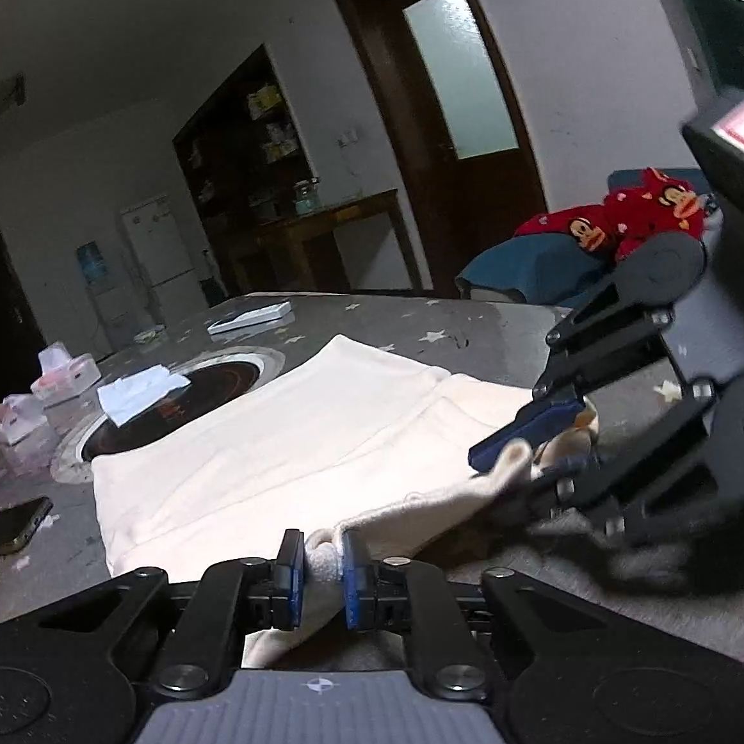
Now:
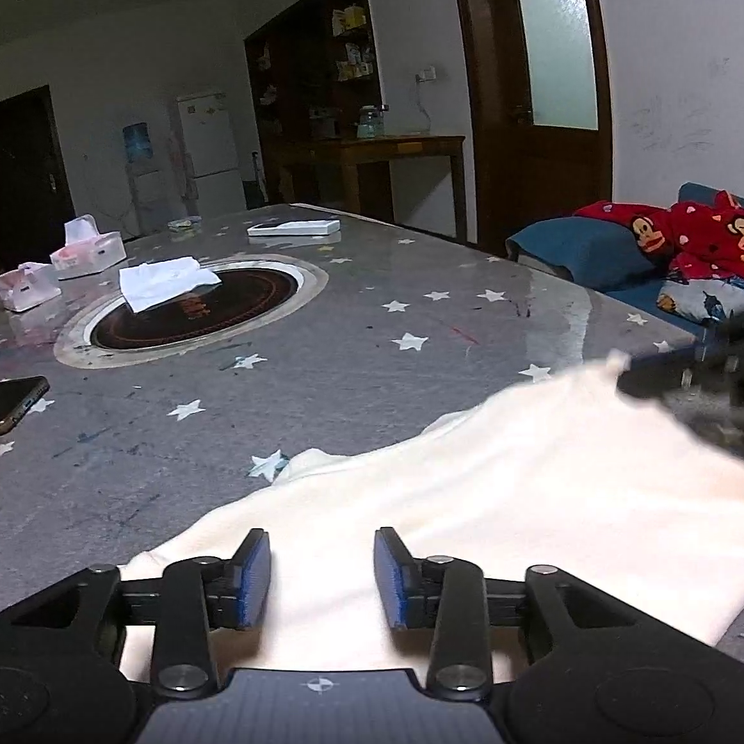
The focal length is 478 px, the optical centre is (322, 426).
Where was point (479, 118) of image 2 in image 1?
[406, 167]
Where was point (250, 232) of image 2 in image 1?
[210, 330]
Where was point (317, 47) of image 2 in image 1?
[248, 134]
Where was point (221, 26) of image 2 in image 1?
[147, 132]
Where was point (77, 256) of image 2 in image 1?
[56, 383]
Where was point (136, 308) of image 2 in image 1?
[118, 422]
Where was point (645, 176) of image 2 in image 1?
[574, 178]
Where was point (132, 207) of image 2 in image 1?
[99, 326]
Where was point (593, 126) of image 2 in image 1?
[514, 144]
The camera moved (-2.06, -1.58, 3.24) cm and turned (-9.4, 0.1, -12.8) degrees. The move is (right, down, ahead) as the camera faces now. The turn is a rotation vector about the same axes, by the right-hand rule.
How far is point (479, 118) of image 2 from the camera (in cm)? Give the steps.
Match in image 1: (406, 167)
Lens distortion: too large to triangulate
Depth by eye: about 196.4 cm
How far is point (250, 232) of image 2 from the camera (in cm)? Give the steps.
Match in image 1: (210, 330)
Lens distortion: too large to triangulate
Depth by eye: about 73.4 cm
